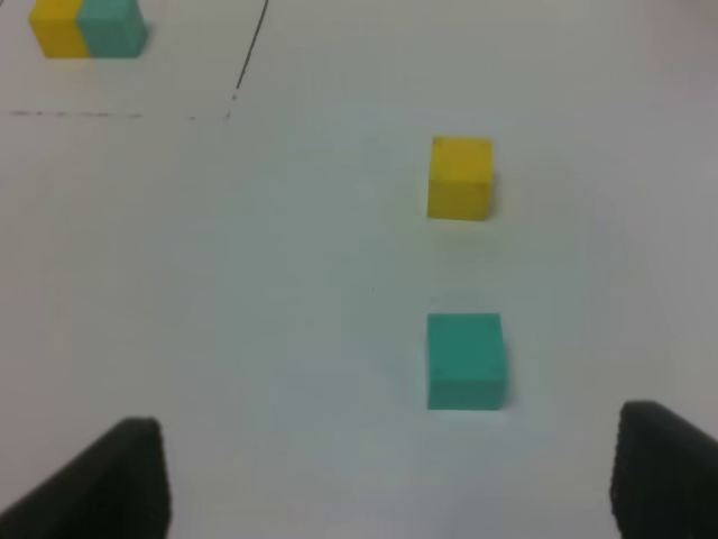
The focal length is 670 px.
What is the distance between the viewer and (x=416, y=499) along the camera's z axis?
349 millimetres

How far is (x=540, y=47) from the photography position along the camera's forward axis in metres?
0.58

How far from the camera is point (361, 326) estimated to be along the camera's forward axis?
0.41 meters

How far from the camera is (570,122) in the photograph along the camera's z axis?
521mm

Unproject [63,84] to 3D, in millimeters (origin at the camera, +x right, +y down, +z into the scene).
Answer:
(-250, -161, 582)

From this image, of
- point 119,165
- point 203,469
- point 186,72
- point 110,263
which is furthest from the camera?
point 186,72

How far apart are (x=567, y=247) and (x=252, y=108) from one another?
0.27 m

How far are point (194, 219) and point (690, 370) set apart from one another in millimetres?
330

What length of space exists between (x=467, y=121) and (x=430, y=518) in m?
0.31

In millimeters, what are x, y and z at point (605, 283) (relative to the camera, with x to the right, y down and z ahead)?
(156, 6, 427)

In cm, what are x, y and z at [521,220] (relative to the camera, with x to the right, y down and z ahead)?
(11.2, -3.6, 46.2)

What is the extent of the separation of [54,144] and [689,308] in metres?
0.47

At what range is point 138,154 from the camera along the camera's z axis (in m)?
0.52

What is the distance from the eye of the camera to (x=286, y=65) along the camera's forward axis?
585 mm

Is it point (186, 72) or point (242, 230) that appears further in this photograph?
point (186, 72)

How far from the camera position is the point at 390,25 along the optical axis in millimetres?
615

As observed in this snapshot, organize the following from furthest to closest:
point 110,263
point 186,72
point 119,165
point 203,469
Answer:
point 186,72 > point 119,165 > point 110,263 > point 203,469

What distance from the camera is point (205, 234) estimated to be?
0.47 metres

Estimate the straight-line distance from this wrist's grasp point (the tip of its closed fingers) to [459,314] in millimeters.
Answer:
262

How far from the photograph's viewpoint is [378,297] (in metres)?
0.43

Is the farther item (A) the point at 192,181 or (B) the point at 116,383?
(A) the point at 192,181

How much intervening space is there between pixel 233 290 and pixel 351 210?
10.2 cm

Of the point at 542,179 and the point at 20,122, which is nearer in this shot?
the point at 542,179

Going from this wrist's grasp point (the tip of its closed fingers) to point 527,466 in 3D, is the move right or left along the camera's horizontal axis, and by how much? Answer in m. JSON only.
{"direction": "right", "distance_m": 0.085}

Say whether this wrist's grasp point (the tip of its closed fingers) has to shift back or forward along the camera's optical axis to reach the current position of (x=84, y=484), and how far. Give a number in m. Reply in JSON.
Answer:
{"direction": "back", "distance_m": 0.027}

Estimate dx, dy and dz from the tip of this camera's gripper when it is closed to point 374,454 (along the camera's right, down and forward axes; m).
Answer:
(0.005, 0.066, 0.245)

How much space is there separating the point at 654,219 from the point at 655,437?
39.2 cm
